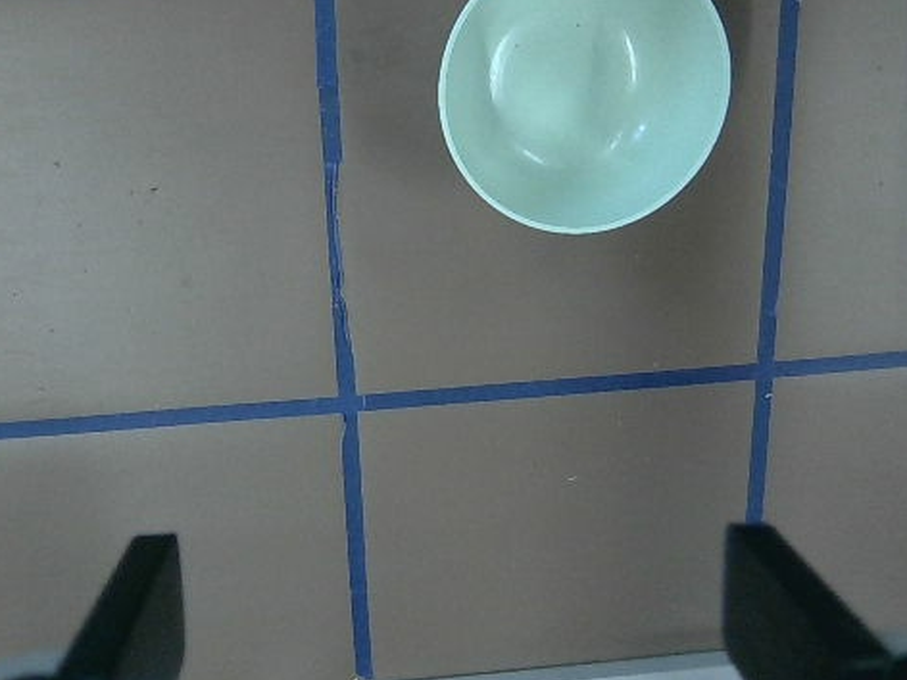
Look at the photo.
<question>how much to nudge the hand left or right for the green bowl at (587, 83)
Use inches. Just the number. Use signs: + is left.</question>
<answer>-3.6</answer>
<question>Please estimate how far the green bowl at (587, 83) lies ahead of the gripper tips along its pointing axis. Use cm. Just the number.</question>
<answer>30.9</answer>
